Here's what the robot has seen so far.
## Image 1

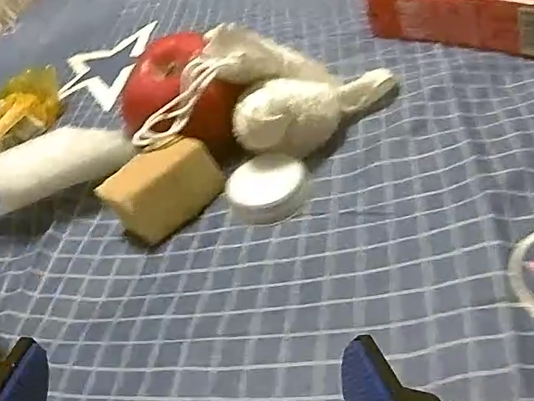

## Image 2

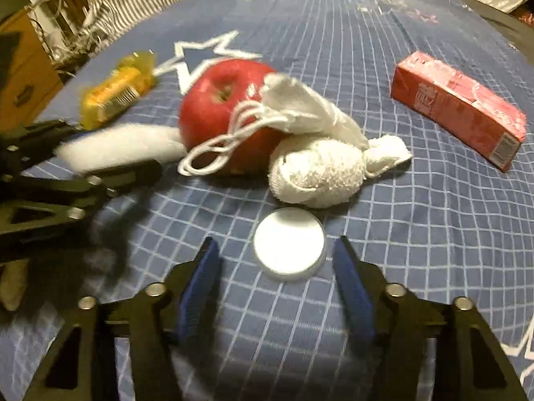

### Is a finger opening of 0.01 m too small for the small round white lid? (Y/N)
Y.

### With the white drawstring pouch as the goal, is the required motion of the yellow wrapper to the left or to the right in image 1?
Right.

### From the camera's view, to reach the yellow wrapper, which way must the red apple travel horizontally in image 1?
Left.

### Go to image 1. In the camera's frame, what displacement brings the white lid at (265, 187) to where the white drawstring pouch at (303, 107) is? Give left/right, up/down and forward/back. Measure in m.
0.020 m right, 0.038 m up, 0.010 m forward.

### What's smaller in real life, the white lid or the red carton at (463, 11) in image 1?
The white lid.

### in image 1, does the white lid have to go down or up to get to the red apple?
Up.

